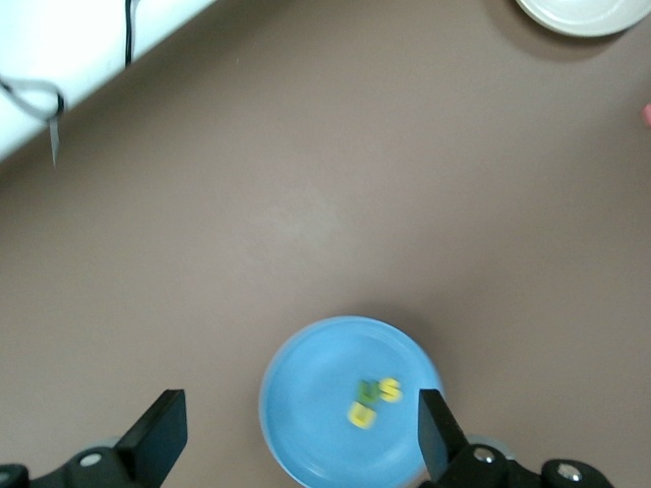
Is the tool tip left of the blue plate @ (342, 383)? Yes
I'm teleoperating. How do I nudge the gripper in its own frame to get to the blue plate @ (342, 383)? Right by 2.5 centimeters, then down by 11.5 centimeters, then forward by 27.3 centimeters
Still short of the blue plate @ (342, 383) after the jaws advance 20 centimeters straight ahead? Yes
